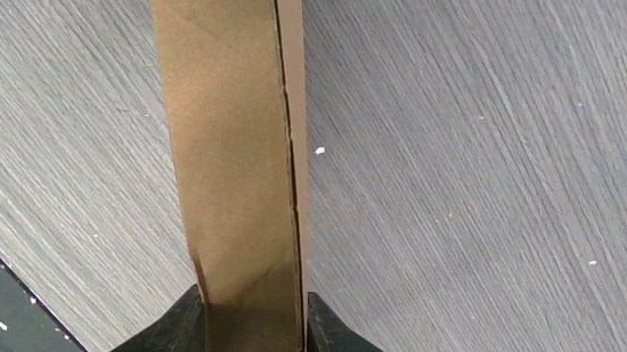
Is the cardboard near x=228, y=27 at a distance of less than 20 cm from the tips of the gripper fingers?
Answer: yep
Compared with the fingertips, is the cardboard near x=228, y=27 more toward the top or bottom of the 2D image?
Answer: top
